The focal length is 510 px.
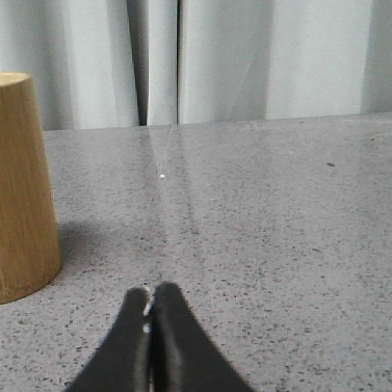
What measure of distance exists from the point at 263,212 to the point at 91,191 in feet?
0.53

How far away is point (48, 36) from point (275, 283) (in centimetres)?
50.7

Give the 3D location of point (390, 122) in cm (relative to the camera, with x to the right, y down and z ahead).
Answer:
(22.9, -8.8, 63.2)

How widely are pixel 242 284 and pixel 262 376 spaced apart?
0.08 meters

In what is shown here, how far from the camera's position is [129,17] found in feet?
2.16

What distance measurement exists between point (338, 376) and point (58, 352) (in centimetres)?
13.6

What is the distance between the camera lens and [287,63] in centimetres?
68.0

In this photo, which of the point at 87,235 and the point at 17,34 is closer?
the point at 87,235

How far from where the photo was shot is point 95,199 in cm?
45.3

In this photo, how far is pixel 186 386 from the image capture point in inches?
2.91

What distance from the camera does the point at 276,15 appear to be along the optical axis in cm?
66.1

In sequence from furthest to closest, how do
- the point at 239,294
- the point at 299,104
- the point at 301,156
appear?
1. the point at 299,104
2. the point at 301,156
3. the point at 239,294

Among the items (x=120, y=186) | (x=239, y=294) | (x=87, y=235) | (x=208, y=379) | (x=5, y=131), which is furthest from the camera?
(x=120, y=186)

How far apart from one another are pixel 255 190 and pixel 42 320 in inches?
9.04

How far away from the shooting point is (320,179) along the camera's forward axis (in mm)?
471

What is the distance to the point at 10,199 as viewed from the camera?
0.927ft

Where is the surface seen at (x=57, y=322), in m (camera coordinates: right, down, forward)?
(-0.077, 0.071, 0.283)

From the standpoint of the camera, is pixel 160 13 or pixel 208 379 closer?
pixel 208 379

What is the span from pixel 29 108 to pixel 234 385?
0.812ft

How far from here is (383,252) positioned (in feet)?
1.13

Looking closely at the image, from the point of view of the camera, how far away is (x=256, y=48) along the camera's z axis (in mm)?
674

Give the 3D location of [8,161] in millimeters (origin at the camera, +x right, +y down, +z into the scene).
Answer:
(-104, -19, 277)

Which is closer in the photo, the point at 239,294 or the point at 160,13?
the point at 239,294
